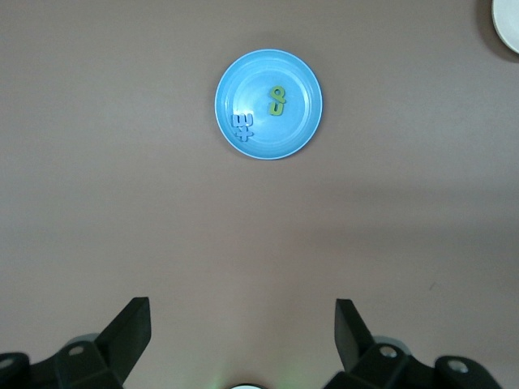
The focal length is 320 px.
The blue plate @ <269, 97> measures 20.0 cm across.
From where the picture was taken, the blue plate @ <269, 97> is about 60.0 cm away.
